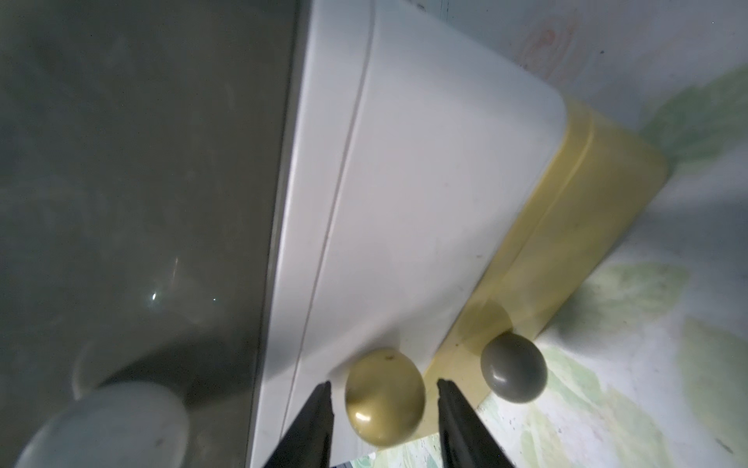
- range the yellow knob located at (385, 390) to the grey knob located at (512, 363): 0.068 metres
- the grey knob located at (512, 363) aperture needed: 0.028 metres
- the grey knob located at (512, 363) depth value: 0.118 metres
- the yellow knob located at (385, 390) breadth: 0.027 metres
